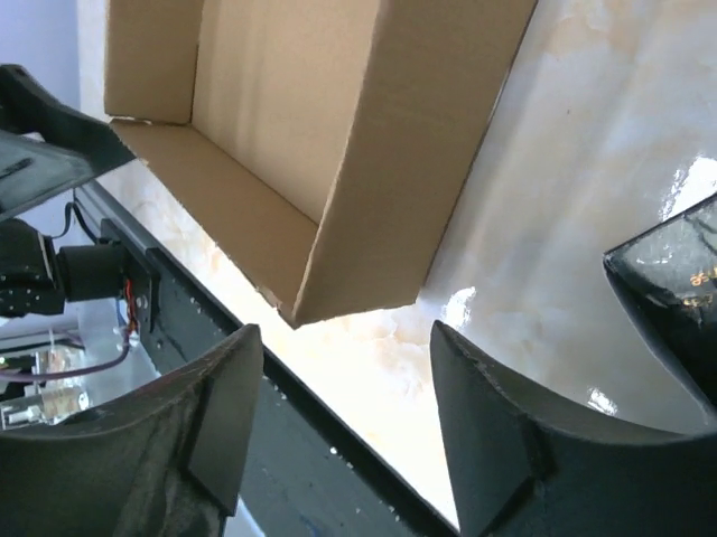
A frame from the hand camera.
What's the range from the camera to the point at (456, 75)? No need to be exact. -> 0.14 meters
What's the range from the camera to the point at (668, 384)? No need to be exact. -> 0.12 meters
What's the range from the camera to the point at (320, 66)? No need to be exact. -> 0.22 meters
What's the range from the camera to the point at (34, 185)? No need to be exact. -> 0.27 meters
